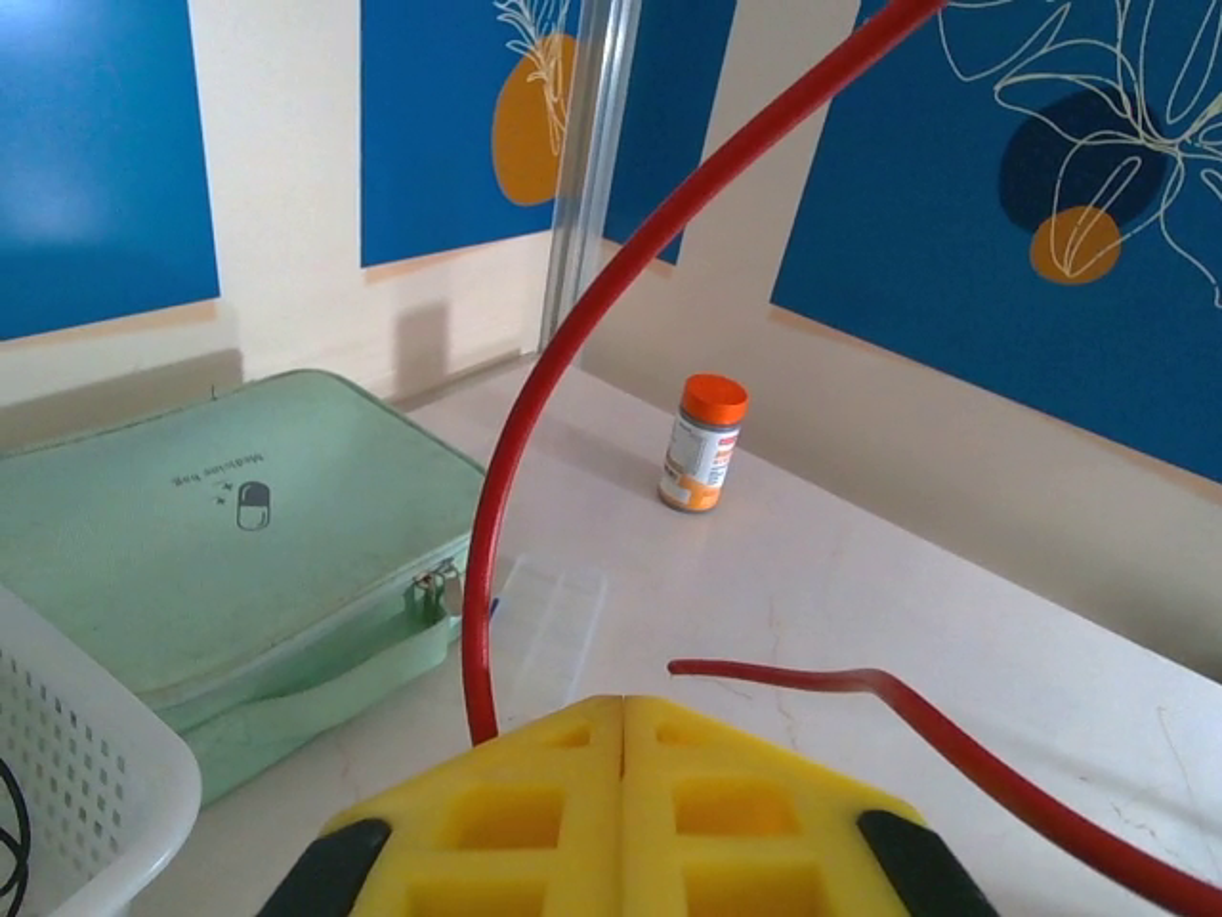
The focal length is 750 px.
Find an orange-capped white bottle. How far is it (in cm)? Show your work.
Pixel: (701, 438)
Edges: (685, 509), (721, 376)
Apparent size = sqrt((721 - 685)^2 + (509 - 376)^2) = 138 px
Real size ≈ 11.5 cm
Distance from the camera = focal length * real size / apparent size = 750 * 11.5 / 138 = 62.5 cm
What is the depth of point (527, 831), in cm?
7.3
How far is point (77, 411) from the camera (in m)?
0.50
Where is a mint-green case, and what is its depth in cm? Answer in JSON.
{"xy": [252, 549], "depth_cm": 39.4}
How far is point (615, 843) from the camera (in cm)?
6.0
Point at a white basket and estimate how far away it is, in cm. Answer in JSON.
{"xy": [107, 778], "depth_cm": 28.6}
